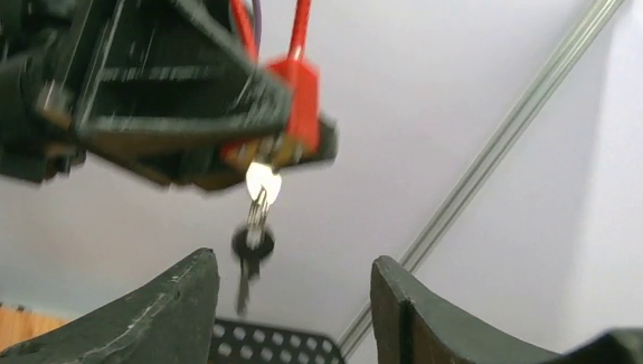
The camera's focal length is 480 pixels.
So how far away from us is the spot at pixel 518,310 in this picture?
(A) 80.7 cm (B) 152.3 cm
A
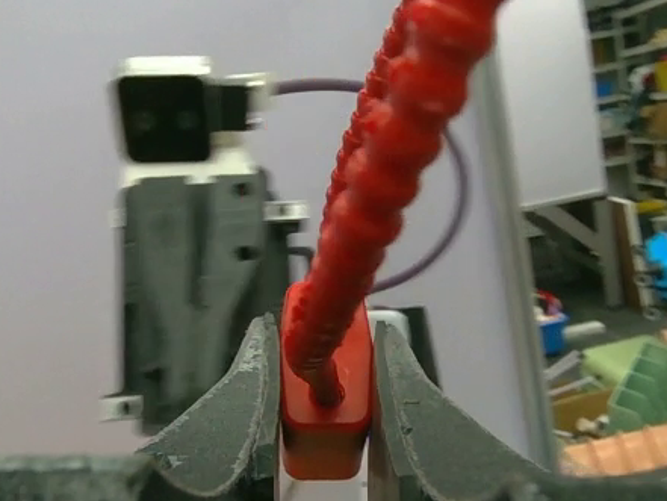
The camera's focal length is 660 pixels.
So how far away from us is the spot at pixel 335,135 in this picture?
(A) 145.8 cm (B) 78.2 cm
B
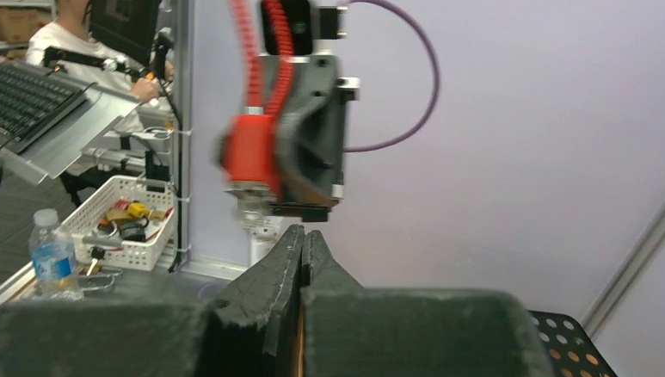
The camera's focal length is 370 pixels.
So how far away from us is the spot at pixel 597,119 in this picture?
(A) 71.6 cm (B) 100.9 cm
A
